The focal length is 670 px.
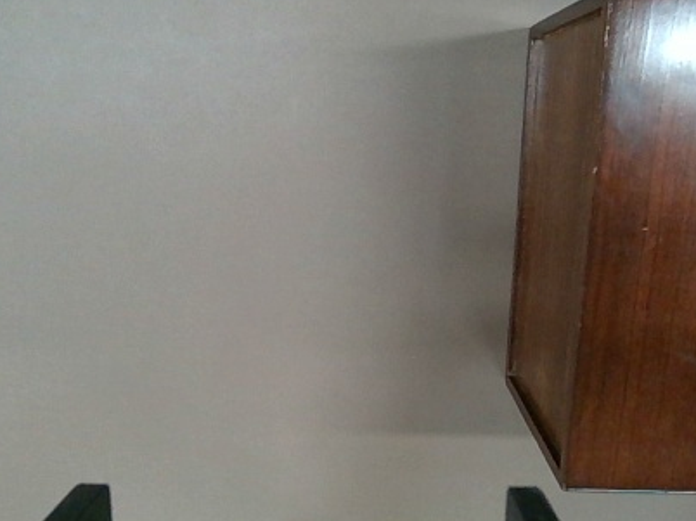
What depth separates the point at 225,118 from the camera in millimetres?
641

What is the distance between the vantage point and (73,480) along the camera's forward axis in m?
0.72

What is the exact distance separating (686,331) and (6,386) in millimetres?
648

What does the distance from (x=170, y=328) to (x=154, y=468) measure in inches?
6.32

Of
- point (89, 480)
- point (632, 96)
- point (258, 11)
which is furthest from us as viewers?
point (89, 480)

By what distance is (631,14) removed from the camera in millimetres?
413

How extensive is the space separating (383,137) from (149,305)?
0.947 feet

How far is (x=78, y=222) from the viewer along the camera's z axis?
66.5 centimetres

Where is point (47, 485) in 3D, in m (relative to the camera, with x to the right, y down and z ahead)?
(-0.328, 0.246, 0.726)

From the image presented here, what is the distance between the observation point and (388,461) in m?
0.71

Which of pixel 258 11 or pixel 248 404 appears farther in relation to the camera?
pixel 248 404

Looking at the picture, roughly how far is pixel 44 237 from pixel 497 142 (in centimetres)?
45.6

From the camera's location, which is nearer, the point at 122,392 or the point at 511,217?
the point at 511,217

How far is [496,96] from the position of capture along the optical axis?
62.9cm

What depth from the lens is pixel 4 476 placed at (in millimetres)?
726

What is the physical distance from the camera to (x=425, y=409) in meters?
0.70

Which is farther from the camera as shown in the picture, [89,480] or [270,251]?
[89,480]

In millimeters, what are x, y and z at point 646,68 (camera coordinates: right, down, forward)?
(187, -120, 419)

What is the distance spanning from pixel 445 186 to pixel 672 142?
0.25m

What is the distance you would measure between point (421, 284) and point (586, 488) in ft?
0.84

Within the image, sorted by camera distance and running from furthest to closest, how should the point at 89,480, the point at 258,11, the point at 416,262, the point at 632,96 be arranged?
the point at 89,480 → the point at 416,262 → the point at 258,11 → the point at 632,96

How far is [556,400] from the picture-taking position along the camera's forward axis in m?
0.51

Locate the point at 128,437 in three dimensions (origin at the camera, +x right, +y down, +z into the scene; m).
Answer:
(-0.234, 0.188, 0.712)
